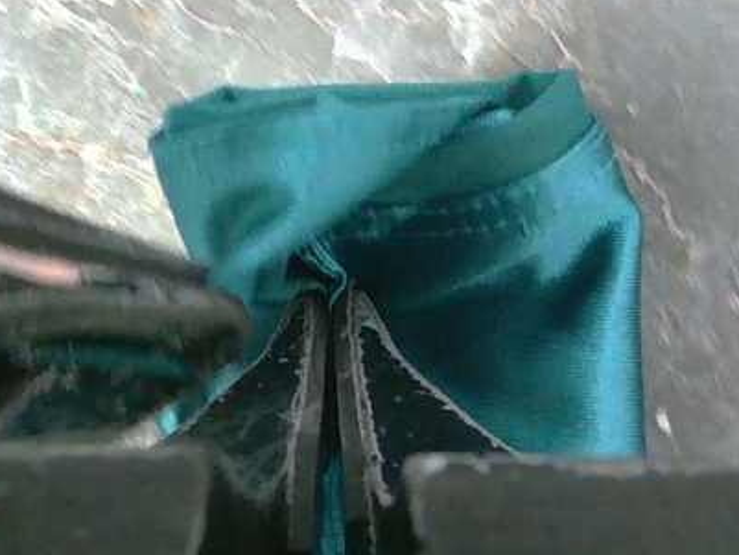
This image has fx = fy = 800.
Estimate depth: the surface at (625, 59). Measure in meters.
0.15
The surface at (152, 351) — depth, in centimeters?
10
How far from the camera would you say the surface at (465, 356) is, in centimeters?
14
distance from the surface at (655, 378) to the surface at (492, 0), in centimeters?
8
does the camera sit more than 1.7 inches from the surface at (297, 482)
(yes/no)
yes
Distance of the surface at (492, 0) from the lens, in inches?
6
